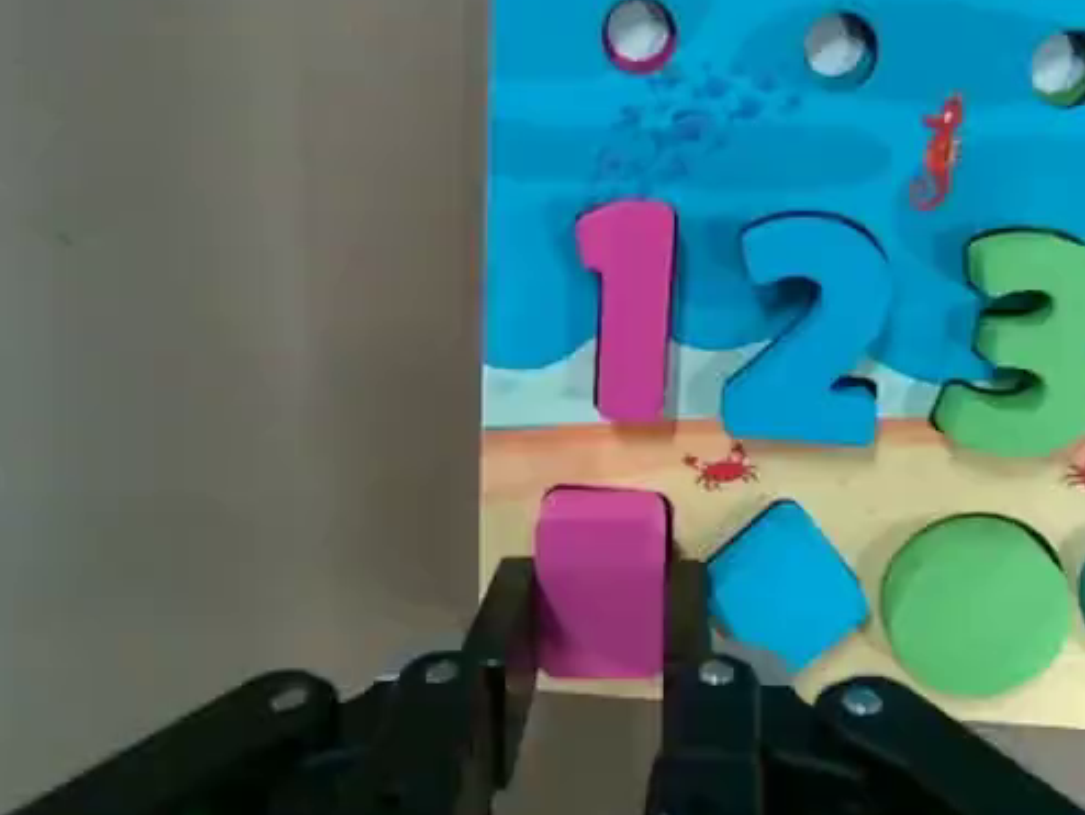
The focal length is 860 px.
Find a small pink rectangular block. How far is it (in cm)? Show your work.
Position in the image: (598, 537)
Edges: (601, 488), (601, 677)
Apparent span = 677 - 488 = 189 px
Physical span ≈ 3.3 cm
Distance = focal length × physical span / apparent span = 860 × 3.3 / 189 = 15.0 cm
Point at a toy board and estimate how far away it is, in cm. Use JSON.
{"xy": [916, 238], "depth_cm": 13.9}
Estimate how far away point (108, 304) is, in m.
0.154
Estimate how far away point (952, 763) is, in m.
0.090
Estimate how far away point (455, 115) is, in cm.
14.4
